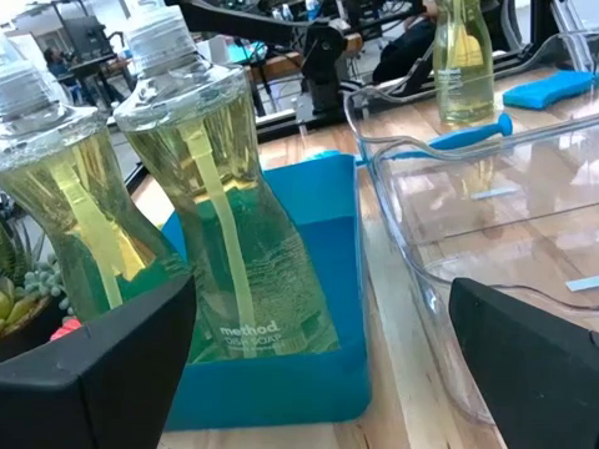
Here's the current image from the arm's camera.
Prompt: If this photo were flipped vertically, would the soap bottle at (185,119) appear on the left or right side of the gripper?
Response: left

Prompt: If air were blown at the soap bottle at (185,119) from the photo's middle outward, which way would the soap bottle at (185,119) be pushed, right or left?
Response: left

